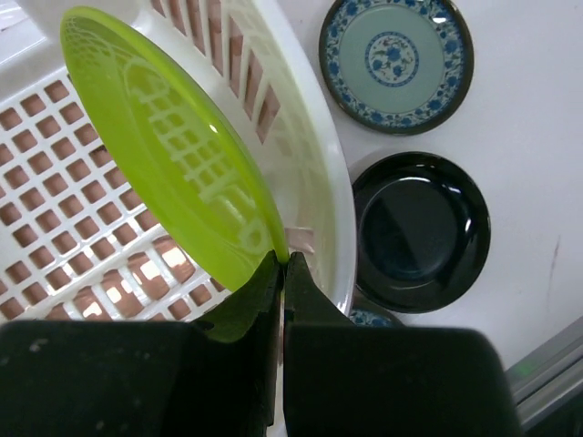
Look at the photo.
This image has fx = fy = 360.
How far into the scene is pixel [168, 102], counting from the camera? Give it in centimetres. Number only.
15.9

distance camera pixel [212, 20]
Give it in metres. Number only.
0.226

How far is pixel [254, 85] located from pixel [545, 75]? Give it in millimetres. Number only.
322

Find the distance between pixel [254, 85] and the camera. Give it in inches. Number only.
9.2

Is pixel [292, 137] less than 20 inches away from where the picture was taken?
yes

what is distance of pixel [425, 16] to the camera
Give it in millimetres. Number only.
348

